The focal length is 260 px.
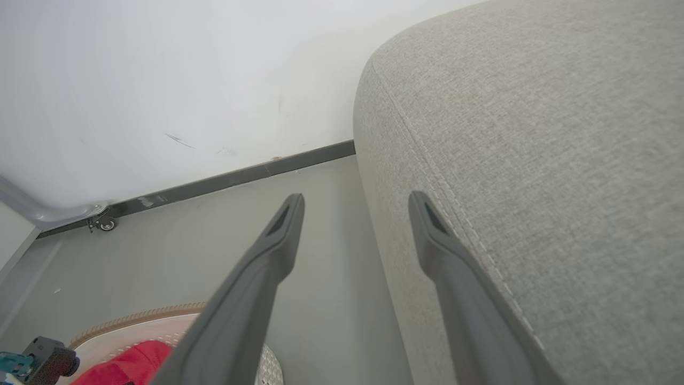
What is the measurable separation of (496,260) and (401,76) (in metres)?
0.171

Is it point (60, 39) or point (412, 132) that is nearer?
point (412, 132)

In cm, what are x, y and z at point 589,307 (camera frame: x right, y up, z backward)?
(8.4, -3.4, -8.7)

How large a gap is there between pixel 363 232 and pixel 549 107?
1.456 ft

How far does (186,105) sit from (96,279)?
0.484 metres

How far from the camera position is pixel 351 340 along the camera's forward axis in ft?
1.398

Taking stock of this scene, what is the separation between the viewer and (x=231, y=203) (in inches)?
27.65

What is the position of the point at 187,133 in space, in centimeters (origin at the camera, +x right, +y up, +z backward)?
(-37.6, 18.3, -62.6)

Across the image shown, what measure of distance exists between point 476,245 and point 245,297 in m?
0.104

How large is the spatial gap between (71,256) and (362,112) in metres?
0.911

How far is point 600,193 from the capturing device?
100 millimetres

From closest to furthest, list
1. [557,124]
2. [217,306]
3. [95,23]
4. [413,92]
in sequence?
1. [217,306]
2. [557,124]
3. [413,92]
4. [95,23]

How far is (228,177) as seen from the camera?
0.729 metres

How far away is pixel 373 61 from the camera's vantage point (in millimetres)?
278

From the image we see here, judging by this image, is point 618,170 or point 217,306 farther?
point 618,170

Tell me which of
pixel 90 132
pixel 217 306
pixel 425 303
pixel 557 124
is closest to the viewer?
pixel 217 306

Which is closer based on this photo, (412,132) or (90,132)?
(412,132)

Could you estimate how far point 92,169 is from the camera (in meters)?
0.657

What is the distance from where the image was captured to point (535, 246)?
0.106 metres

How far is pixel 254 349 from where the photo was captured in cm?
6.9

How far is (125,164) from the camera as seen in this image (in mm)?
663

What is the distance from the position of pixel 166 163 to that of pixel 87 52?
270 mm

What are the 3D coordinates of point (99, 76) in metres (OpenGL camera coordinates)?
(-0.499, 0.271, -0.512)
